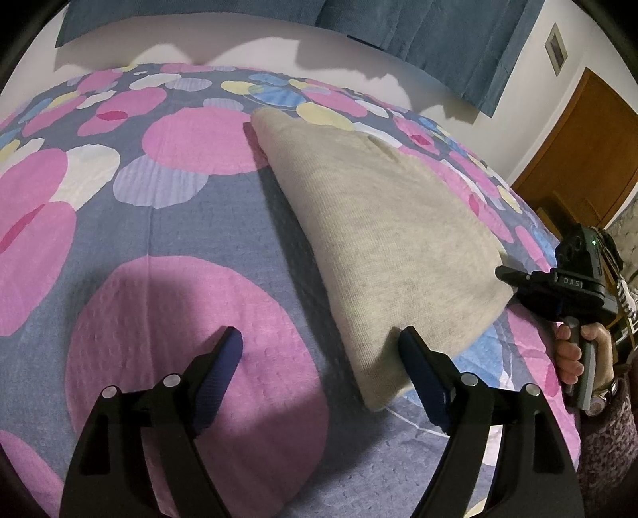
- For this image, determine the depth of point (311, 365).
- Looks like 10.8 cm.
- Does the camera see point (232, 196) from a shorter distance than point (305, 297)? (yes/no)
- no
- Point (414, 78) or point (465, 292), which one's closer?
- That would be point (465, 292).
- Give me the depth of point (144, 350).
- 8.5 cm.
- Report the point-to-point distance between point (465, 292) and point (311, 365).
- Around 11.8 cm, point to point.
- What distance separates point (305, 297) from point (144, 350)?
- Close to 8.8 cm.
